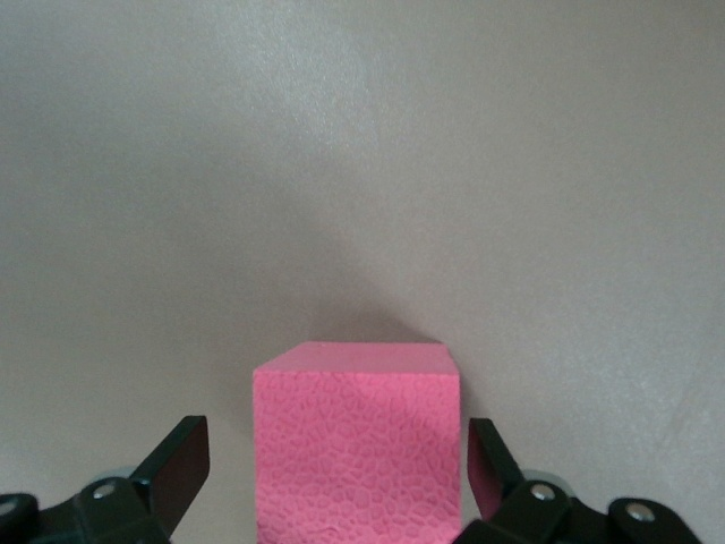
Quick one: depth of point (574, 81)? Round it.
0.17 m
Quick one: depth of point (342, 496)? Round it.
0.12 m
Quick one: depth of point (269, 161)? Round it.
0.19 m
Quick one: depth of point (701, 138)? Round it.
0.17 m
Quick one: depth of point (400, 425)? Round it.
0.12 m
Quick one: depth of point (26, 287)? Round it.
0.20 m
